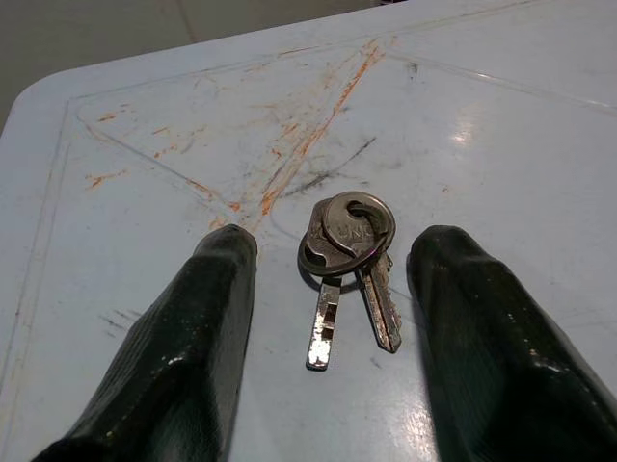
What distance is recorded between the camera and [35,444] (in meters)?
0.09

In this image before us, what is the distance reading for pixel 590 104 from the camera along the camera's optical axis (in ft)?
0.46

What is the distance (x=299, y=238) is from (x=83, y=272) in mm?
65

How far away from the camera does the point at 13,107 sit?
0.18m

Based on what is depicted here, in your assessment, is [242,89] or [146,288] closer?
[146,288]

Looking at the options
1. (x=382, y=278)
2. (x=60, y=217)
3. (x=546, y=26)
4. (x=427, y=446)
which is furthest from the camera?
(x=546, y=26)

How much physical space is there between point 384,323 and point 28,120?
17.3 cm

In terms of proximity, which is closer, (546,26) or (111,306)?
(111,306)

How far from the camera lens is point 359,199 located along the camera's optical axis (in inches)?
4.56

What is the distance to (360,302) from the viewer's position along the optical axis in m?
0.10

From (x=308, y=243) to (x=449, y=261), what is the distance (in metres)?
0.04

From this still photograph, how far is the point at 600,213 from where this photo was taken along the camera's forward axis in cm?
11.1

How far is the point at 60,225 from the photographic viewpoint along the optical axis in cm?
12.8

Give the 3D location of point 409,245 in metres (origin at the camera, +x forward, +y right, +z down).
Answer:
(0.110, 0.029, 0.006)

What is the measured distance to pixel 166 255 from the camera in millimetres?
116

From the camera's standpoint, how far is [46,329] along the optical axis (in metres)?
0.10

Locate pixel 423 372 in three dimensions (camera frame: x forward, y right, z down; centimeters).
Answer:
(8.8, 2.7, 3.4)

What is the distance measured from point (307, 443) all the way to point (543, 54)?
6.90 inches

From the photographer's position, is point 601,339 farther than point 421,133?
No

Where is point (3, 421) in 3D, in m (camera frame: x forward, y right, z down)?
(0.091, -0.071, 0.046)

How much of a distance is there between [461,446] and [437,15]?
0.623 ft

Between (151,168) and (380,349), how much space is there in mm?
102

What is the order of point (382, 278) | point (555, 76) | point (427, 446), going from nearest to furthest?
point (427, 446) → point (382, 278) → point (555, 76)
